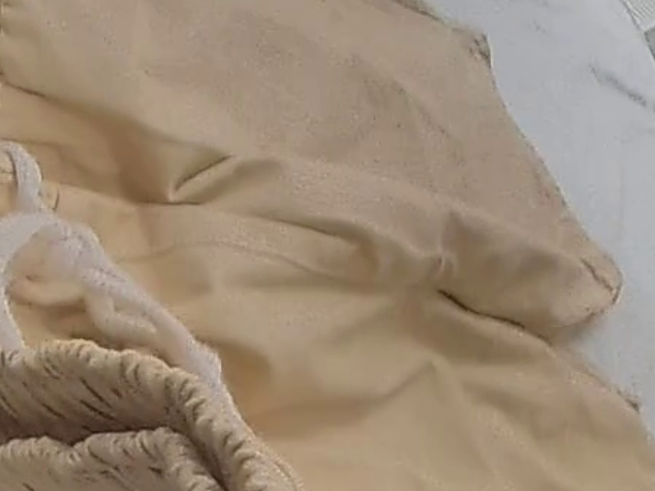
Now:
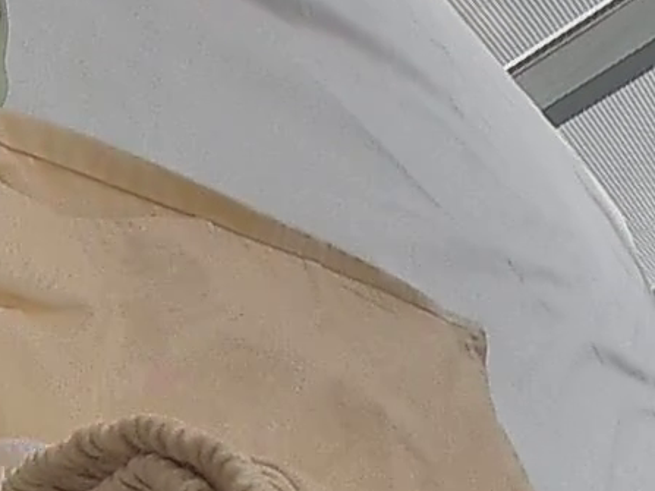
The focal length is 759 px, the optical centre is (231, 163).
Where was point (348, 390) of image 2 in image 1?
[367, 68]
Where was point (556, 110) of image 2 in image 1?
out of view
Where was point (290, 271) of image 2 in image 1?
out of view
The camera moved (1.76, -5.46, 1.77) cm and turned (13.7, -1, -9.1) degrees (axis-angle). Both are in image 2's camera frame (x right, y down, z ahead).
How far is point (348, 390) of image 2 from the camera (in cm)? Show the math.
Match in image 1: (367, 68)
Lens distortion: too large to triangulate
Depth by eye ≈ 35.1 cm
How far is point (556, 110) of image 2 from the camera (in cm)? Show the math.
Match in image 1: out of view, so can't triangulate
Depth by eye ≈ 146.6 cm
